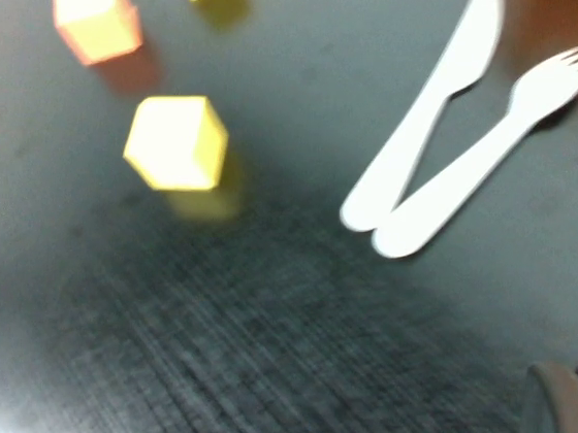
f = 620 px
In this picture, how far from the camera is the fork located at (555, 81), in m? About 0.332 meters.
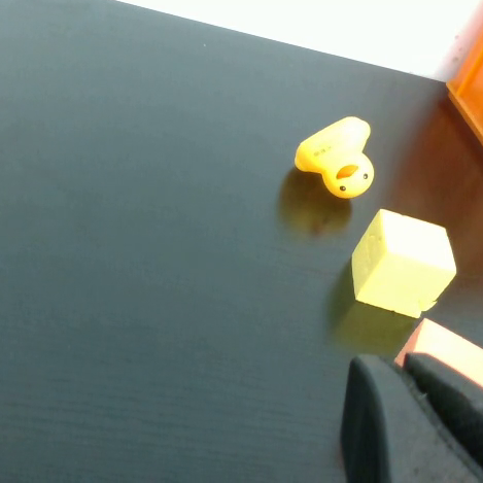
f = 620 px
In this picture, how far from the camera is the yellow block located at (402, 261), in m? About 0.308 meters.
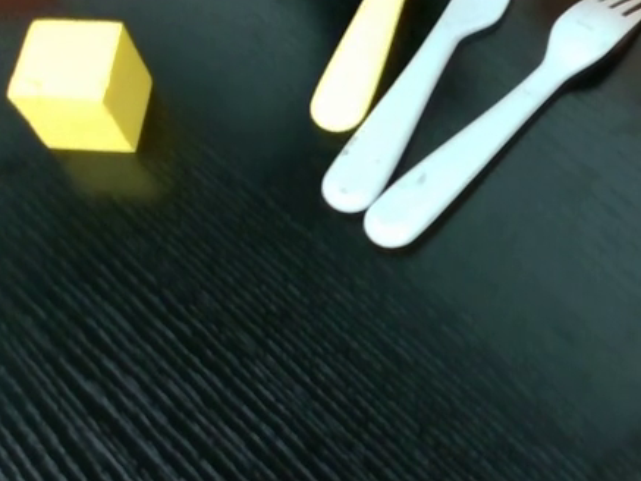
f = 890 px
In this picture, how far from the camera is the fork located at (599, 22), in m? About 0.370 meters.
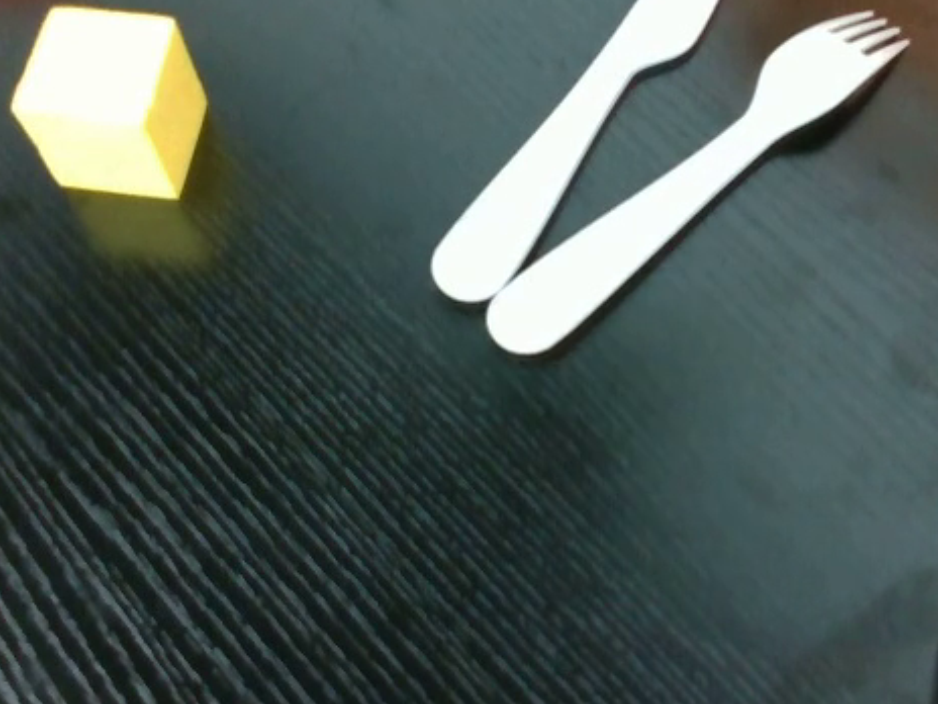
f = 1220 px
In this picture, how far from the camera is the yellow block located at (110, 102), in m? About 0.322 meters.
